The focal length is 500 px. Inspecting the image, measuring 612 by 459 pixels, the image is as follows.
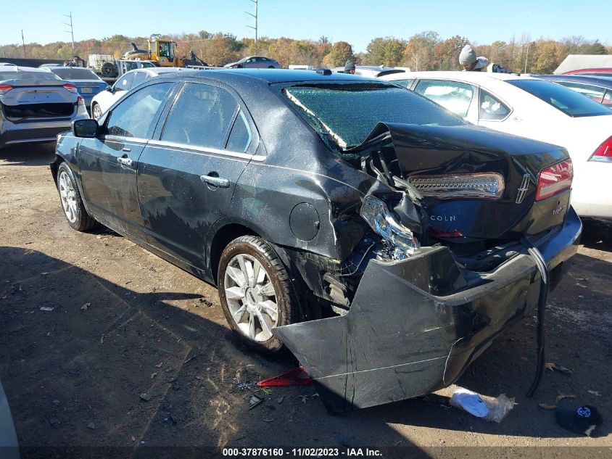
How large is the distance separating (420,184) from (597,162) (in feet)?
10.6

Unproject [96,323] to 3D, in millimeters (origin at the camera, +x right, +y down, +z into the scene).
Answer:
(-1504, 678, 3573)

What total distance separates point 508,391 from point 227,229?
197 cm

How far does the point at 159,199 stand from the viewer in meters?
3.71

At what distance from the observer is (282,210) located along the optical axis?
2.76 meters

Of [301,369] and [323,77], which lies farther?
[323,77]

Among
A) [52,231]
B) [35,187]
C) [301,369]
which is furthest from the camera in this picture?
[35,187]

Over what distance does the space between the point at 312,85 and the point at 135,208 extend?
1.77 meters

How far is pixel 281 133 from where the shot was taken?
291 cm

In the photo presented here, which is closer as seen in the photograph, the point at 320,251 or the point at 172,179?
the point at 320,251

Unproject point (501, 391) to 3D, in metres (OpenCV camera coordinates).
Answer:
(1.14, 0.94, 2.89)

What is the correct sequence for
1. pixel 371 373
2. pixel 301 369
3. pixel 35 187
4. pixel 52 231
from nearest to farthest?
pixel 371 373 < pixel 301 369 < pixel 52 231 < pixel 35 187

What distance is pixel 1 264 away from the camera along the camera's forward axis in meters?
4.62

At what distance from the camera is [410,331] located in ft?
7.37

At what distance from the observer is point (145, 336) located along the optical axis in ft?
11.2

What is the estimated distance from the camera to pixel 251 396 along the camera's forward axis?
282 cm

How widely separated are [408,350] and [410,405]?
2.17 ft

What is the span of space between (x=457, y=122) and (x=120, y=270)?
315 cm

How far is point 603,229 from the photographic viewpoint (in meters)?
5.80

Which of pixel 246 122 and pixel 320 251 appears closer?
pixel 320 251

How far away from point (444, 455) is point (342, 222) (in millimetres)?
1235

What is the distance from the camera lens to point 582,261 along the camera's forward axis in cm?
491

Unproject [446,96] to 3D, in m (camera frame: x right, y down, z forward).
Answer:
(1.70, -1.62, 6.02)
